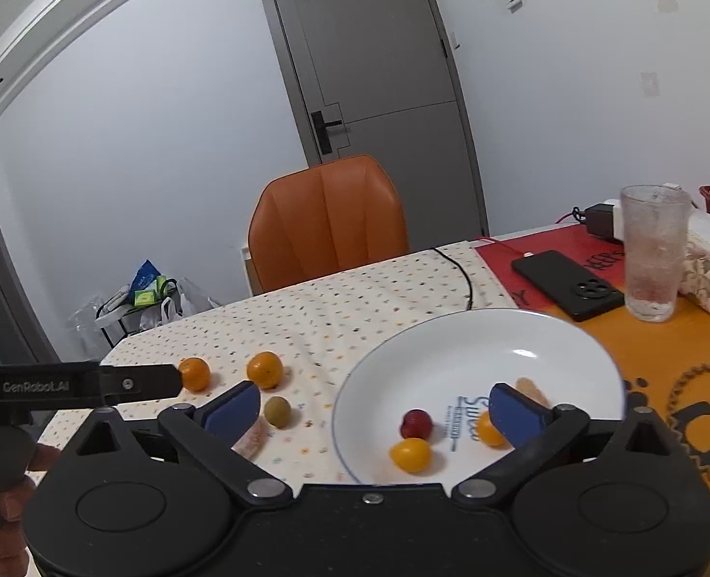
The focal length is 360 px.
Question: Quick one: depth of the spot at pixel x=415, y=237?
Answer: Roughly 2023 mm.

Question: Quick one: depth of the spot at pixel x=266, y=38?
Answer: Roughly 1554 mm.

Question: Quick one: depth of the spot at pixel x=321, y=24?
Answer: Roughly 1521 mm.

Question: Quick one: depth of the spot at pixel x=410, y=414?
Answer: Roughly 242 mm.

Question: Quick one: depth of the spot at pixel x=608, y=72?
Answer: Roughly 574 mm.

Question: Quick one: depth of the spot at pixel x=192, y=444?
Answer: Roughly 68 mm.

